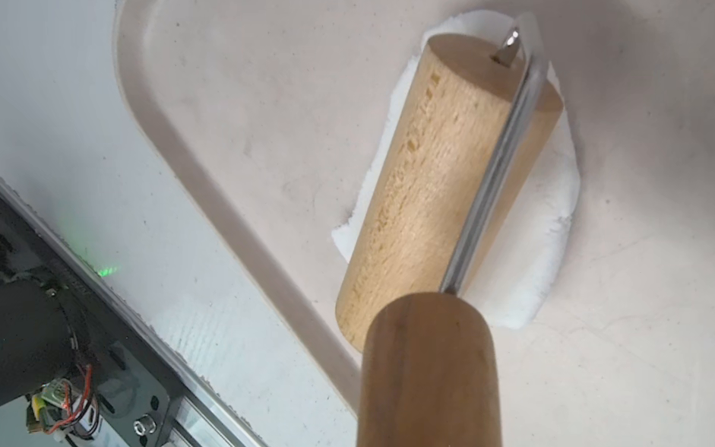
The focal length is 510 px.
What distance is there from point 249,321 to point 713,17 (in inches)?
8.63

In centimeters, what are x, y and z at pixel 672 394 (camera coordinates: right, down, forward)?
(10.7, 5.4, 16.5)

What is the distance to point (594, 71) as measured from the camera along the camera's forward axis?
0.15m

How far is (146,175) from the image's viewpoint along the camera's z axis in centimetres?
27.1

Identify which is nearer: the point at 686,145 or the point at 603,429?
the point at 686,145

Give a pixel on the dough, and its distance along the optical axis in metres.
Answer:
[543,236], 0.169 metres

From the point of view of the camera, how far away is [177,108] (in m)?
0.24

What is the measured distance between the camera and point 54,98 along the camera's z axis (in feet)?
0.96

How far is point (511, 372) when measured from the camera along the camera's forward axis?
19.2 centimetres

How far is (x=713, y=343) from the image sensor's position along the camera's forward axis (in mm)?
155

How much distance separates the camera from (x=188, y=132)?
24.5cm

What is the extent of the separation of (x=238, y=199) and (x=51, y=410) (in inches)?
8.91

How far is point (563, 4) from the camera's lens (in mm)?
155

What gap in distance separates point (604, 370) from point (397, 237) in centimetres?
9.1

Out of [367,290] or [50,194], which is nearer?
[367,290]

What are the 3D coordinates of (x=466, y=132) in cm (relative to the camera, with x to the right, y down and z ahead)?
(2.9, -2.1, 13.2)

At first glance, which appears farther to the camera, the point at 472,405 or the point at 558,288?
the point at 558,288

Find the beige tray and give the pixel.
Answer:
(163, 15)

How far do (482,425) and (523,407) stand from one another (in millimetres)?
123

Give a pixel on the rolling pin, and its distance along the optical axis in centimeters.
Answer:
(429,190), 14.0 centimeters
